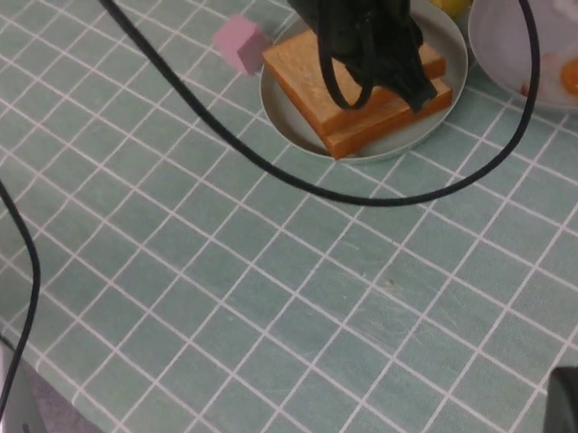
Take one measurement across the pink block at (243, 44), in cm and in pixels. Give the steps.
Real size ≈ 4.6 cm
Endpoints: (227, 62), (259, 28)
Size in pixels = √((259 - 227)² + (62 - 28)²) = 47 px
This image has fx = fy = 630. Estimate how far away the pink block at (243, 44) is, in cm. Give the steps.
Distance from the camera = focal length × real size / size in pixels = 630 × 4.6 / 47 = 61.7 cm
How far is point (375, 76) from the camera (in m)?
0.418
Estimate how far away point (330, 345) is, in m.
0.485
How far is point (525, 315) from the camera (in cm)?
46.8
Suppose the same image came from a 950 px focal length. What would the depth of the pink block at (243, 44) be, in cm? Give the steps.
Distance from the camera = focal length × real size / size in pixels = 950 × 4.6 / 47 = 93.0 cm
